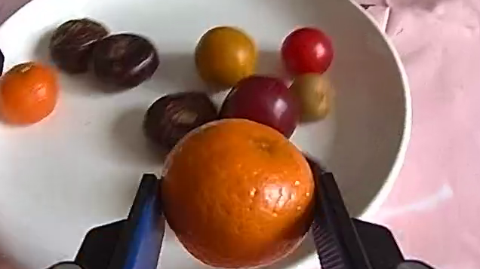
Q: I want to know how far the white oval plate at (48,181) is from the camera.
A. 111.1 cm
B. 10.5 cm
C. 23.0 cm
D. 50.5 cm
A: C
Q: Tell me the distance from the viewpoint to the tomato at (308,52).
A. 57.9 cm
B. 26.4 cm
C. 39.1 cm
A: B
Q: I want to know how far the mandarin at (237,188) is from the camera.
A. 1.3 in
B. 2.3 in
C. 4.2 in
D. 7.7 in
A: C
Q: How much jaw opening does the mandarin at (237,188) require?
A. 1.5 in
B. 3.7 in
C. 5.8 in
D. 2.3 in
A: A
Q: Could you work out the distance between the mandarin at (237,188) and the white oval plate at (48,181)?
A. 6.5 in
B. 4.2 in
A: A
